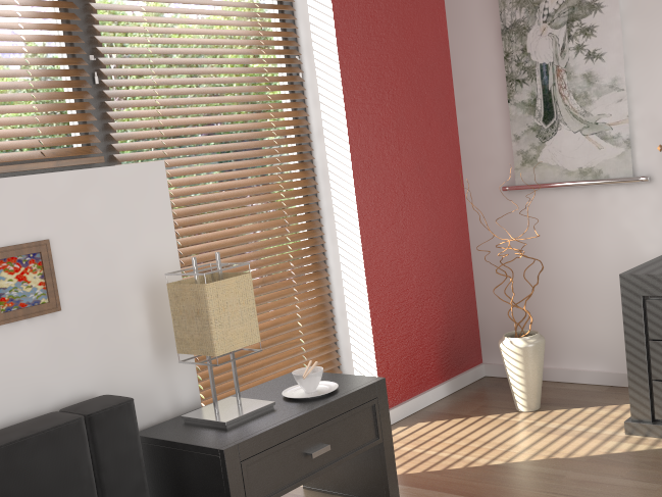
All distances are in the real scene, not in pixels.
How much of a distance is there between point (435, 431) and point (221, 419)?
49.8 inches

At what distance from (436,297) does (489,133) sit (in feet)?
2.61

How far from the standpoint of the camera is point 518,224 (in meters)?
4.11

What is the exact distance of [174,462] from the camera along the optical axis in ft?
8.45

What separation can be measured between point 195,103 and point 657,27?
1838mm

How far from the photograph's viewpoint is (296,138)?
371 centimetres

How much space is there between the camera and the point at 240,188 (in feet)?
11.6

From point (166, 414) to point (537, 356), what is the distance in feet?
5.17

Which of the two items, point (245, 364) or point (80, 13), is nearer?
point (80, 13)

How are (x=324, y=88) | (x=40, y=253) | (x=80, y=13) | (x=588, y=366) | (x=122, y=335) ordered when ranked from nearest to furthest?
(x=40, y=253) < (x=122, y=335) < (x=80, y=13) < (x=324, y=88) < (x=588, y=366)

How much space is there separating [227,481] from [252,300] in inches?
21.4

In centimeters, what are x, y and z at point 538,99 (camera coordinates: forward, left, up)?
(393, -91, 65)

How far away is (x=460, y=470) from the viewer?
316 centimetres

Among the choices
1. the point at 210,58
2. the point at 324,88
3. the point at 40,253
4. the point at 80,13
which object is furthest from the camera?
the point at 324,88

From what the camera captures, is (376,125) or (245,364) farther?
(376,125)

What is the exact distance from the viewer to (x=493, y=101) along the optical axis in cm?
410

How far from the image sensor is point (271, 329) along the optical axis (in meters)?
3.59

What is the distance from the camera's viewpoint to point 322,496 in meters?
3.11

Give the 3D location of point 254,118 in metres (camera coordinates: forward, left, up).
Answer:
(3.51, 0.29, 0.49)

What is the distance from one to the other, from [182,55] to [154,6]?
21 centimetres

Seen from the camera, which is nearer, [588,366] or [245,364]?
[245,364]

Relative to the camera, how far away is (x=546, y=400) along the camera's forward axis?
3831mm

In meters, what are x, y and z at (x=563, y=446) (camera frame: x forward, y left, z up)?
(3.26, -0.86, -0.73)
